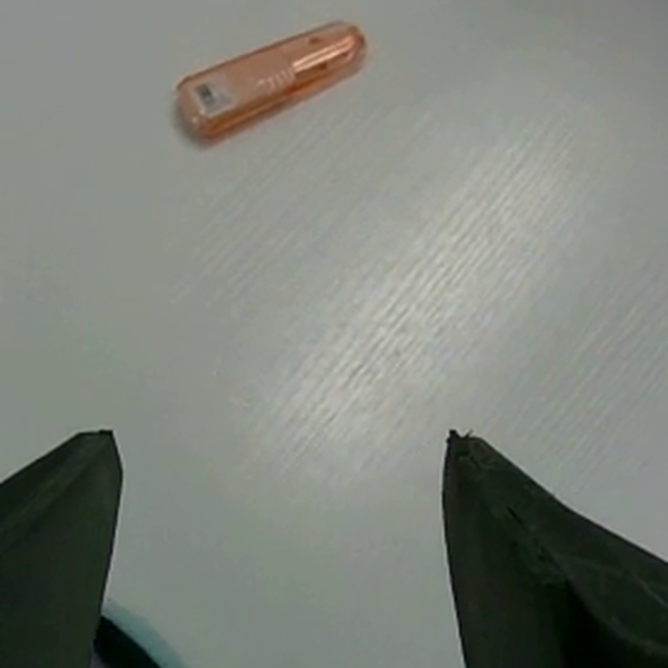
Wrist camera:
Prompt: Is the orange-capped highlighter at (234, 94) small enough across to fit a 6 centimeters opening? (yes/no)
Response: yes

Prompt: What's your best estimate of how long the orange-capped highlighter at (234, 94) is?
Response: roughly 8.5 centimeters

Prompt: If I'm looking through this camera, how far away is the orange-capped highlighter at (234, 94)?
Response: roughly 38.9 centimeters

